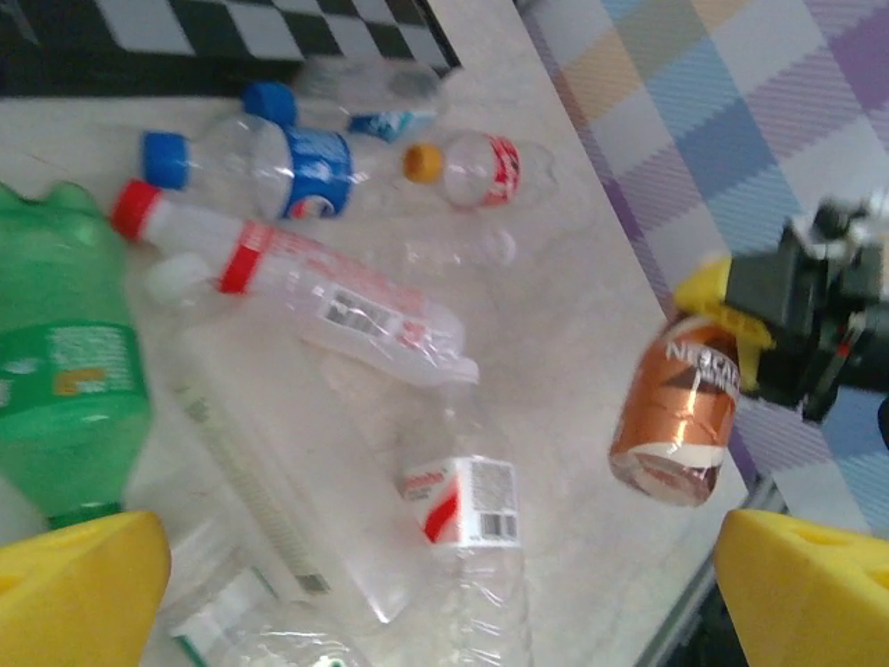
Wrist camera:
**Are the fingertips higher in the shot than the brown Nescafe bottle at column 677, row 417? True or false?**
False.

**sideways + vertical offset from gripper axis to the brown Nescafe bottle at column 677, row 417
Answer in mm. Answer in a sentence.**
The alignment correction needed for the brown Nescafe bottle at column 677, row 417 in the gripper frame is 127 millimetres to the right and 93 millimetres down.

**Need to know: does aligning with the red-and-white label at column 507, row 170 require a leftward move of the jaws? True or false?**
false

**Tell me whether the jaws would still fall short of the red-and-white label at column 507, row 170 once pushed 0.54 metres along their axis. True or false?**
false

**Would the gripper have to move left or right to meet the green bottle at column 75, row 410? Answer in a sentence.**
Relative to my fingers, the green bottle at column 75, row 410 is on my left.

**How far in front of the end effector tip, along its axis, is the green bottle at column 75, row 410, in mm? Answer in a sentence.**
Looking down the gripper's axis, the fingertips are behind the green bottle at column 75, row 410 by 101 millimetres.

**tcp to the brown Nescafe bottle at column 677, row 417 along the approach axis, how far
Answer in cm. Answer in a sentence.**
Counting only the direction the gripper points, the brown Nescafe bottle at column 677, row 417 is ahead of the jaw tips by 17.2 centimetres.

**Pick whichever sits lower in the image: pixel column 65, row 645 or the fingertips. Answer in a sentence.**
In the image, pixel column 65, row 645 appears lower than the fingertips.

